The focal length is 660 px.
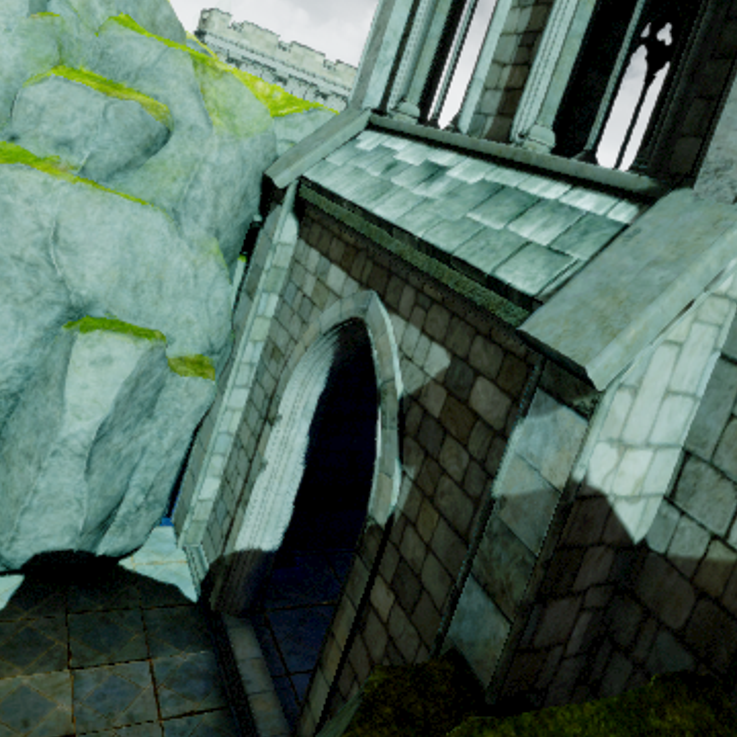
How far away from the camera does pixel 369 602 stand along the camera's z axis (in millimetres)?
7046

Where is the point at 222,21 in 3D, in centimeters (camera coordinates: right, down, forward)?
(-965, -2327, 4200)

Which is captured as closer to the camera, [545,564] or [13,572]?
[545,564]

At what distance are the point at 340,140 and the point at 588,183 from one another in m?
4.99

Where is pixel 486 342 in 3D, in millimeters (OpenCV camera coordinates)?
(1084, -264, 5836)

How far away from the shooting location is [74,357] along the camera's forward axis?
835 cm

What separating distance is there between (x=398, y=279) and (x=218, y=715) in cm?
582

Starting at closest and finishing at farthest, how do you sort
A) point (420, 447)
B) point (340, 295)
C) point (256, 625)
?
1. point (420, 447)
2. point (340, 295)
3. point (256, 625)

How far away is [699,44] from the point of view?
15.4ft

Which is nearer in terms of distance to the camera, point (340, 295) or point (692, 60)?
point (692, 60)

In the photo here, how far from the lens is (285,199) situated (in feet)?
32.0

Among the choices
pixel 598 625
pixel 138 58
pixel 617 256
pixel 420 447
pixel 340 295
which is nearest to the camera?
pixel 617 256

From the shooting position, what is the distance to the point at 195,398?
9646mm

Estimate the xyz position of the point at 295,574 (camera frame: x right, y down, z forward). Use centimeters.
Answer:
(-106, 320, 1169)

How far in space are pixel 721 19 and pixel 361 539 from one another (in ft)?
19.5

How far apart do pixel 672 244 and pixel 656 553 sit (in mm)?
2313

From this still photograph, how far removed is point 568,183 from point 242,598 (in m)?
7.51

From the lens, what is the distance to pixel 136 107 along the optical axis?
8461 millimetres

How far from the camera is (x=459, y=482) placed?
19.7 ft

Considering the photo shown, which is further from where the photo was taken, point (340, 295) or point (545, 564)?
point (340, 295)

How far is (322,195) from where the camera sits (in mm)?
8967

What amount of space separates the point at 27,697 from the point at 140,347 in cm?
404

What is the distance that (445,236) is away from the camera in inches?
248
